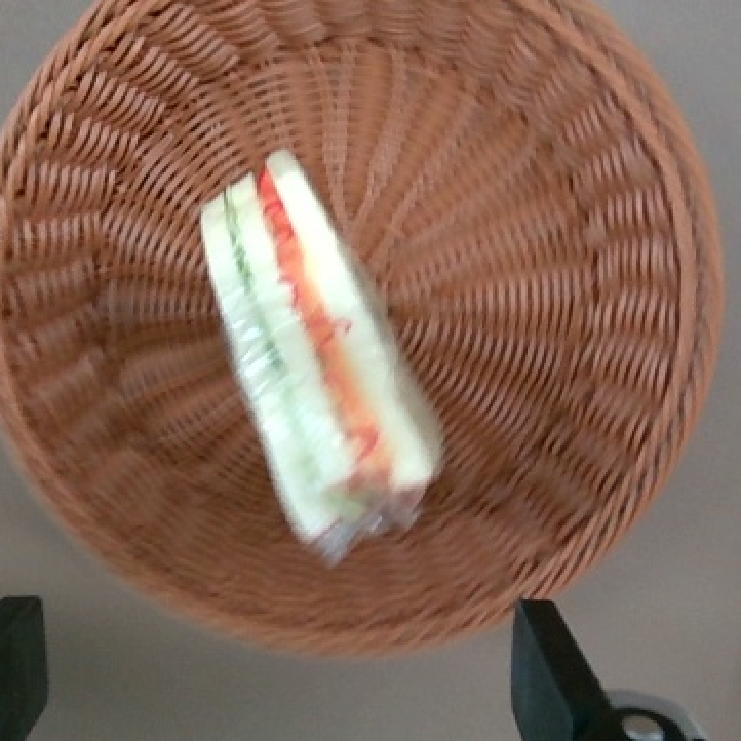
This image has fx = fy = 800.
1. Does this frame include the sandwich?
Yep.
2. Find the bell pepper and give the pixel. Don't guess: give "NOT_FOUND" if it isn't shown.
NOT_FOUND
3. Locate the round reddish-brown basket and estimate the distance from the camera (cm). Don't guess: give "NOT_FOUND" if it isn't shown.
<95, 122>, 32 cm
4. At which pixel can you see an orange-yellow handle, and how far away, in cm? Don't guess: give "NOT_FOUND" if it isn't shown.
NOT_FOUND
